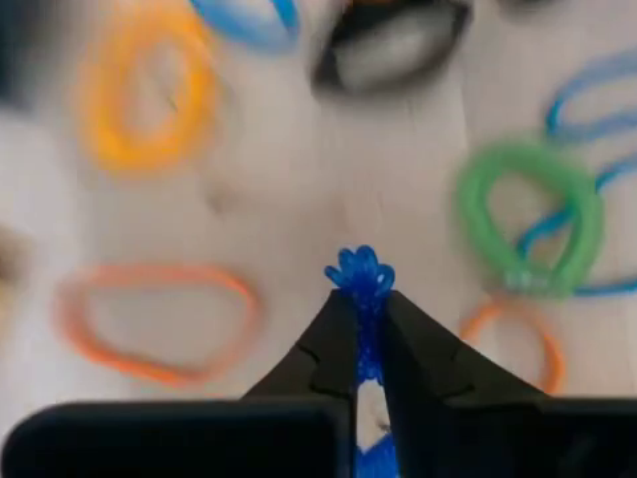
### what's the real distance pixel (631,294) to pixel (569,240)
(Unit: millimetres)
Roughly 36 mm.

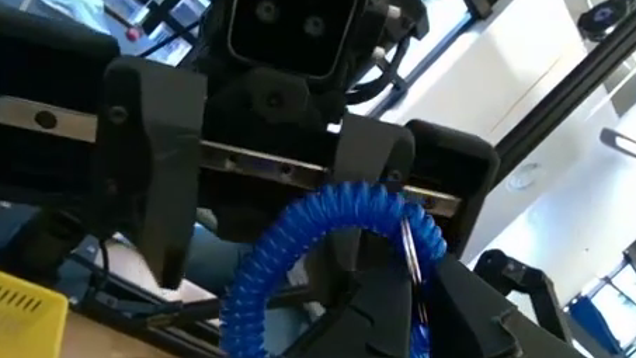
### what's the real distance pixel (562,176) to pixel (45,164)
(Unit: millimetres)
Roughly 3279 mm.

